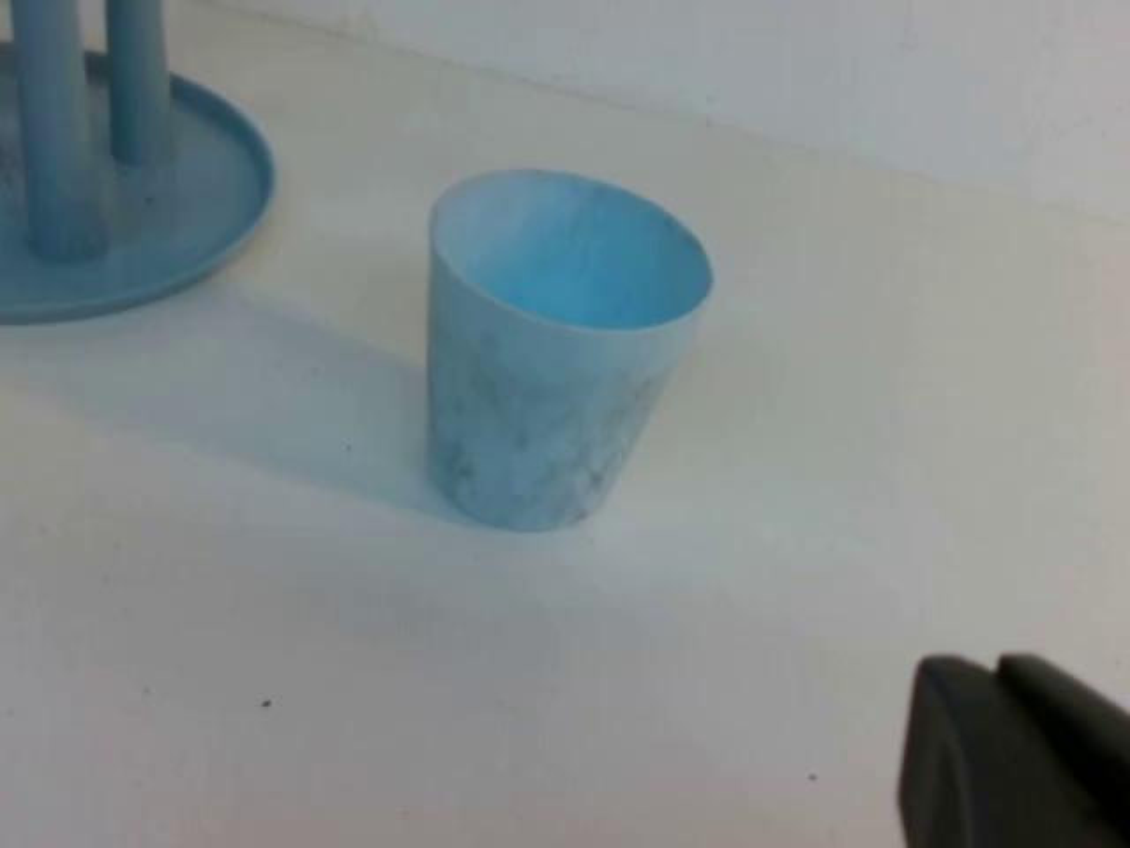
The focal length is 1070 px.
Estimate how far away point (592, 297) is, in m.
0.323
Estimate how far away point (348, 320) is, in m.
0.380
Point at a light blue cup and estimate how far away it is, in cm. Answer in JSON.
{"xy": [557, 343], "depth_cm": 25.9}
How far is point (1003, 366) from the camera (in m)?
0.453
